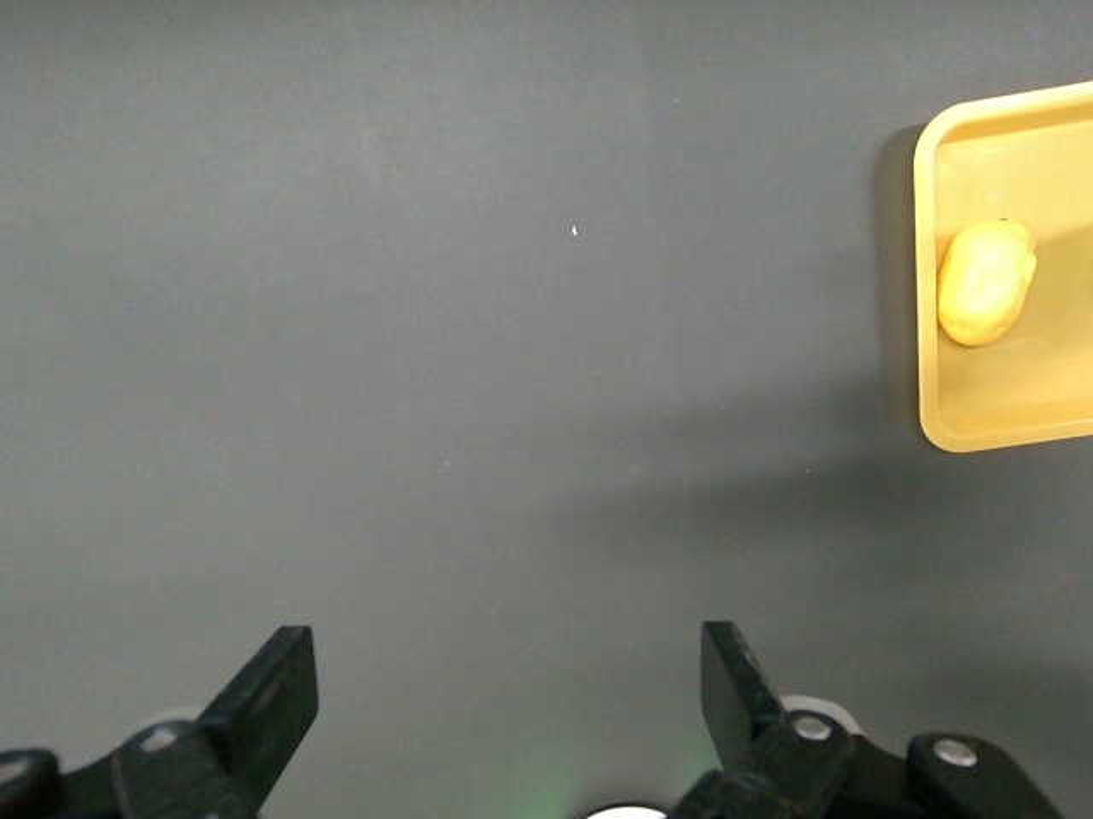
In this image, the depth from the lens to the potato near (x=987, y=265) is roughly 0.476 m.
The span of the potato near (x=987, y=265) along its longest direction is 0.092 m.
